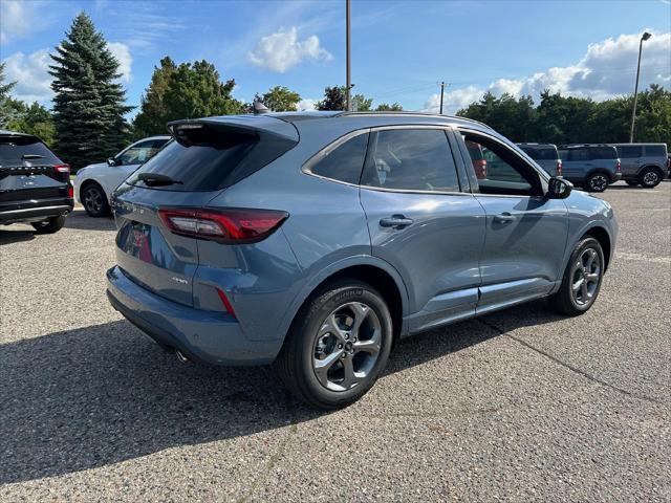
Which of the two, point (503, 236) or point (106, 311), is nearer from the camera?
point (503, 236)

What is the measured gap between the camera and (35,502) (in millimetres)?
2215

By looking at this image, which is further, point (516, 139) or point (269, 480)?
point (516, 139)

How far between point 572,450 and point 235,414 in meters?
1.90

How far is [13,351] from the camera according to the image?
3.78 meters

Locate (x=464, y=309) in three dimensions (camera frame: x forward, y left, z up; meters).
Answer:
(3.61, -0.95, -0.43)

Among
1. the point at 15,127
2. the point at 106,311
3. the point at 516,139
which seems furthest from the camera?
the point at 516,139

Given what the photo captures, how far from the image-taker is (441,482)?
239cm

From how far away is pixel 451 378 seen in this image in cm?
344

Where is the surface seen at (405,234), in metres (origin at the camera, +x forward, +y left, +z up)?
(3.10, -0.44, 0.11)

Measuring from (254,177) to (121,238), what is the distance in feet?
3.92

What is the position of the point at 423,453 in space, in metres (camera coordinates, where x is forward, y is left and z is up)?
(2.61, -0.46, -1.07)

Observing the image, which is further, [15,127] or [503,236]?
[15,127]

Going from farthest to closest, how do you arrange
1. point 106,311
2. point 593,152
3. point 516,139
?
point 516,139, point 593,152, point 106,311

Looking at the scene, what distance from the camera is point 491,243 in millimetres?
3719

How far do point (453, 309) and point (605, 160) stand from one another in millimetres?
19581

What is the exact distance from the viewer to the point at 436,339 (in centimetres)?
417

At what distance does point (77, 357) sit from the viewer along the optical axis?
3658 mm

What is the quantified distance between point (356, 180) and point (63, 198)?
22.3ft

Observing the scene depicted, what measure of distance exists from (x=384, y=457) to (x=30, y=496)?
1675 millimetres

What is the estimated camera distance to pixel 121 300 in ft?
10.2

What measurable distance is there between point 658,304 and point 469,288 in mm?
2819

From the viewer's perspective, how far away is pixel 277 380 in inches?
134
